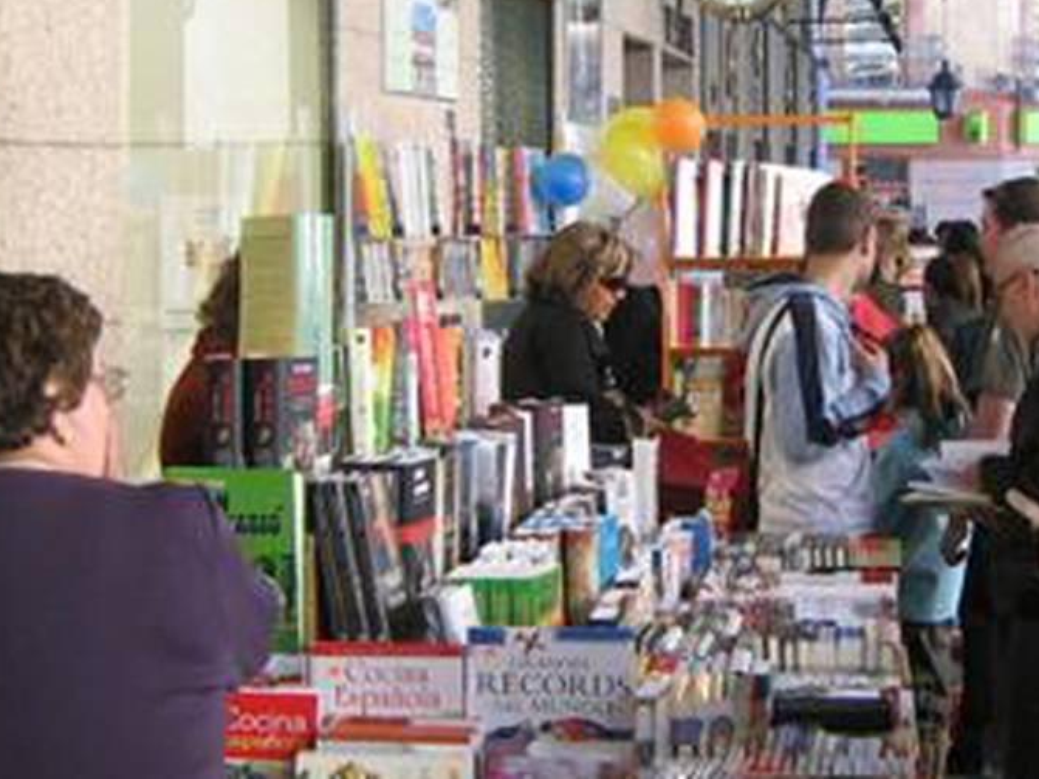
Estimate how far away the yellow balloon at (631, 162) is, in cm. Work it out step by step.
Edge pixels: (599, 165), (666, 165)
Physical size ~ 27.2 cm
Apparent size = 666 - 599 = 67 px
Focal length ~ 2270 px
Distance = focal length * physical size / apparent size = 2270 * 27.2 / 67 = 921.6 cm
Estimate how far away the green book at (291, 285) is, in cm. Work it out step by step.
Edge pixels: (285, 213), (285, 360)
Physical size ~ 26.0 cm
Apparent size = 360 - 213 = 147 px
Distance = focal length * physical size / apparent size = 2270 * 26.0 / 147 = 401.5 cm
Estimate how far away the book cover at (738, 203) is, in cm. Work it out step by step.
Edge pixels: (739, 161), (733, 257)
Physical size ~ 36.4 cm
Apparent size = sqrt((739 - 733)**2 + (257 - 161)**2) = 96 px
Distance = focal length * physical size / apparent size = 2270 * 36.4 / 96 = 860.7 cm
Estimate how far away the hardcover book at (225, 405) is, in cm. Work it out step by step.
Edge pixels: (228, 357), (226, 466)
Physical size ~ 18.0 cm
Apparent size = sqrt((228 - 226)**2 + (466 - 357)**2) = 109 px
Distance = focal length * physical size / apparent size = 2270 * 18.0 / 109 = 374.9 cm
